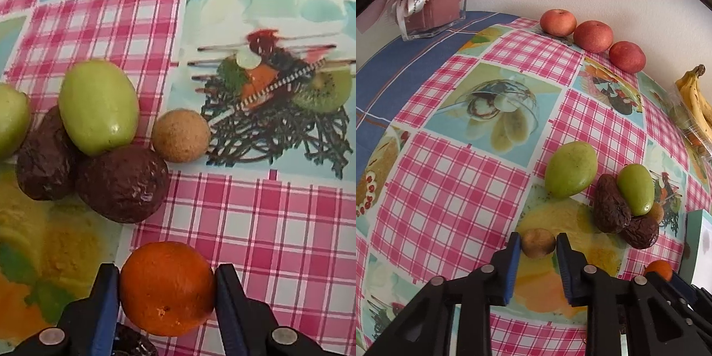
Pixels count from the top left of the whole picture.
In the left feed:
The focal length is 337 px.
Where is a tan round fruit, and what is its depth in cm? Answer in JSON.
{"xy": [180, 135], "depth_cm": 14.1}
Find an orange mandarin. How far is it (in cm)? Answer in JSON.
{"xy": [166, 293], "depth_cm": 10.2}
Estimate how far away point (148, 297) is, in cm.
10.3
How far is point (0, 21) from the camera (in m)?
0.233
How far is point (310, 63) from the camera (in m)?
0.155
